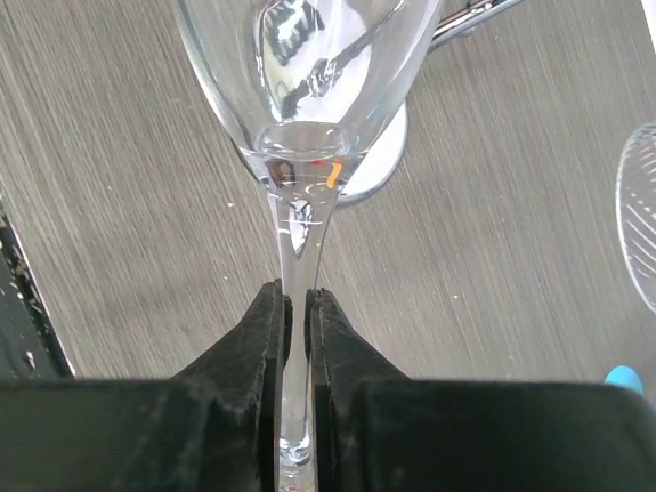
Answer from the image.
Pixel [419, 238]: less than 40 inches from camera? Reply YES or NO. YES
At what distance from the camera does pixel [599, 40] appear? I need it in inches. 21.8 inches
does pixel [148, 282] exceed 5 inches in distance from the camera
Reply YES or NO. YES
Is pixel [212, 223] less than 30 inches away from where the picture was taken? Reply YES or NO. YES
Find the distance between pixel [126, 78] and the camera. I need it in inches. 12.1 inches
How far into the scene is pixel [624, 99], counting from the camera? I need it in inches. 22.5 inches
Quick one: depth of pixel [564, 67]? I need it in inches. 20.5 inches
